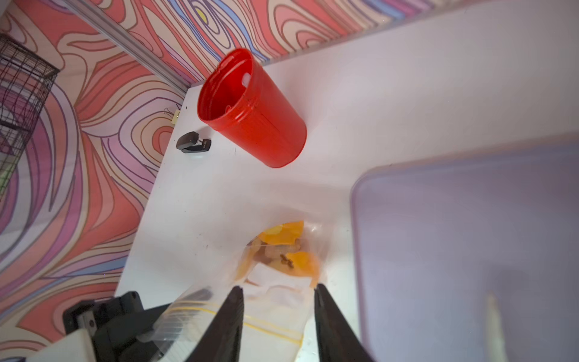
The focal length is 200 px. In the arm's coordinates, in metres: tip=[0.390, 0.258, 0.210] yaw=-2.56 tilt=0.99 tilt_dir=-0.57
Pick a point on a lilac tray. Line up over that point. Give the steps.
Lilac tray: pixel (463, 229)
Where the gripper would land: (366, 283)
Error right in the image ≈ 0.108 m
Error up in the image ≈ 0.053 m
Image right, in the arm's axes = (cos(yaw), sin(yaw)) = (cos(-2.56), sin(-2.56)) = (-0.836, -0.549)
Image up, in the arm's axes = (-sin(yaw), cos(yaw)) = (0.549, -0.836)
Move = error right × image right + error up × image up = 0.108 × (-0.836, -0.549) + 0.053 × (0.549, -0.836) = (-0.061, -0.104) m
Goal = tip + move = (0.390, 0.258) + (-0.061, -0.104) = (0.329, 0.154) m
Length of the move = √((-0.061)² + (-0.104)²) = 0.121 m
Lined up to begin with (within 0.02 m)? 0.121 ≥ 0.02, so no
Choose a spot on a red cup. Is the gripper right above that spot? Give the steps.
Red cup: pixel (244, 107)
Where the gripper would land: (366, 283)
Error right in the image ≈ -0.090 m
Error up in the image ≈ 0.186 m
Image right, in the arm's axes = (cos(yaw), sin(yaw)) = (cos(-2.56), sin(-2.56)) = (-0.836, -0.549)
Image up, in the arm's axes = (-sin(yaw), cos(yaw)) = (0.549, -0.836)
Move = error right × image right + error up × image up = -0.090 × (-0.836, -0.549) + 0.186 × (0.549, -0.836) = (0.177, -0.106) m
Goal = tip + move = (0.390, 0.258) + (0.177, -0.106) = (0.567, 0.152) m
Length of the move = √(0.177² + (-0.106)²) = 0.206 m
Lined up (within 0.02 m)? 0.206 ≥ 0.02, so no
